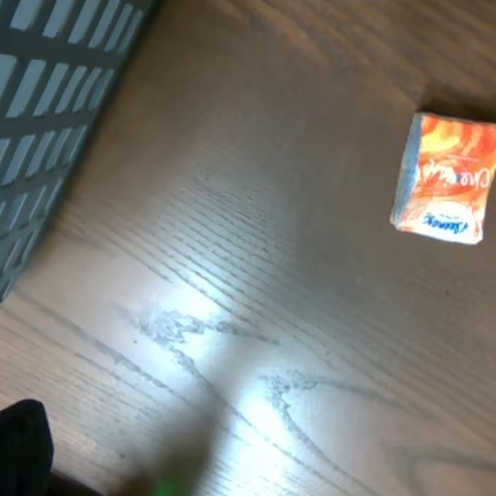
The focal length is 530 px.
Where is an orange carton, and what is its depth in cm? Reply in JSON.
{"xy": [450, 176], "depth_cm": 31.5}
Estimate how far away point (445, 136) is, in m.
0.32
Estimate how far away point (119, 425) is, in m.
0.41
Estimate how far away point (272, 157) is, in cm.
35.1
